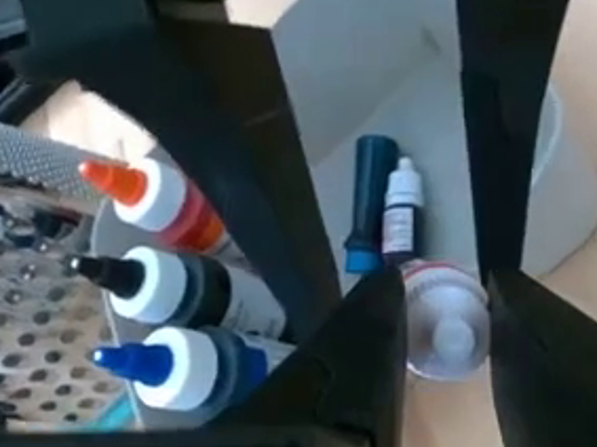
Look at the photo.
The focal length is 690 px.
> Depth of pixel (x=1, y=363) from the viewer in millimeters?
344mm
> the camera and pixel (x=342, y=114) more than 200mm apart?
Yes
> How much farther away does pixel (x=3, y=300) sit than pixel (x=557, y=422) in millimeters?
255mm
